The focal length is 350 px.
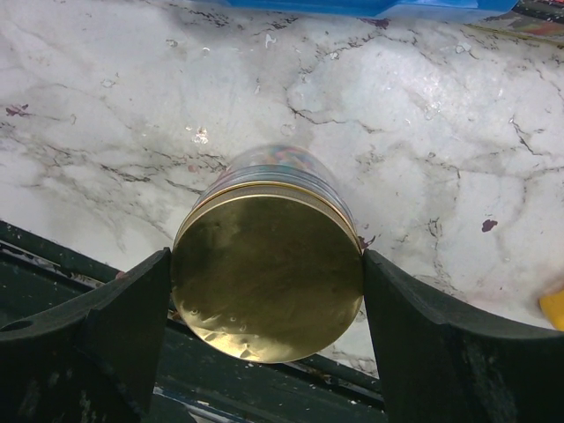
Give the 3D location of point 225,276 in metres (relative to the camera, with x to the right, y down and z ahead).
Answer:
(-0.024, 0.025, 0.139)

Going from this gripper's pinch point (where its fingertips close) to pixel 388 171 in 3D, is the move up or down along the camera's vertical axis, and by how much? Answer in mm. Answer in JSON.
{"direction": "up", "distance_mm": 45}

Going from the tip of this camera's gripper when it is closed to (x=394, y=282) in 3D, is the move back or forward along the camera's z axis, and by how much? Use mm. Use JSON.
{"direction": "back", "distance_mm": 39}

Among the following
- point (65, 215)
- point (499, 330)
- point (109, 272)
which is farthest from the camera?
point (109, 272)

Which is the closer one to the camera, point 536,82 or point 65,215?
point 536,82

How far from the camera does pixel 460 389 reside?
7.0cm

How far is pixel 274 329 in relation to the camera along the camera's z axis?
14.7 centimetres

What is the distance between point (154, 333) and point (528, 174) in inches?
8.51

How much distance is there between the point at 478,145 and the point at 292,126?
10.8 cm

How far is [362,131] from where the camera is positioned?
0.645 feet

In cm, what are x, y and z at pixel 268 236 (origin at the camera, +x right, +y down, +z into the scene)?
(-0.6, 0.9, 13.3)

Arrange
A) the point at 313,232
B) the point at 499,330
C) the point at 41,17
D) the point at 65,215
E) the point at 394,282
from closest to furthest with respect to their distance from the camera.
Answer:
1. the point at 499,330
2. the point at 394,282
3. the point at 313,232
4. the point at 41,17
5. the point at 65,215

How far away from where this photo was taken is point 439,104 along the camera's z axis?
0.190m

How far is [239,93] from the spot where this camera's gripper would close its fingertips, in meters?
0.098

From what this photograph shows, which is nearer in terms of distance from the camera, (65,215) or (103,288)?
(103,288)

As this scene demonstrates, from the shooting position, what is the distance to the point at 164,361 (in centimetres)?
26.5

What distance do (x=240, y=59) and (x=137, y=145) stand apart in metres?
0.079

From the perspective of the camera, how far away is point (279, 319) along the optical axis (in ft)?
0.477

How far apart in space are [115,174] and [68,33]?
0.079 metres

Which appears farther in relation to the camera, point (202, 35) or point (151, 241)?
point (151, 241)

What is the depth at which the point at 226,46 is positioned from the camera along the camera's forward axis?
0.601 feet

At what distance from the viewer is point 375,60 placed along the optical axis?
0.600ft

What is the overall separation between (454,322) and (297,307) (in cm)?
7.8

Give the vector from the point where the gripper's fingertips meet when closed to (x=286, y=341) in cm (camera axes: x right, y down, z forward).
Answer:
(0.7, 3.6, 0.0)

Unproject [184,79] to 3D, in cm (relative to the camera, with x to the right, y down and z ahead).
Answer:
(-5.5, -7.4, 19.0)

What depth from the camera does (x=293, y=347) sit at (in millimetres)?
150

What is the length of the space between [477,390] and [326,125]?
0.157 metres
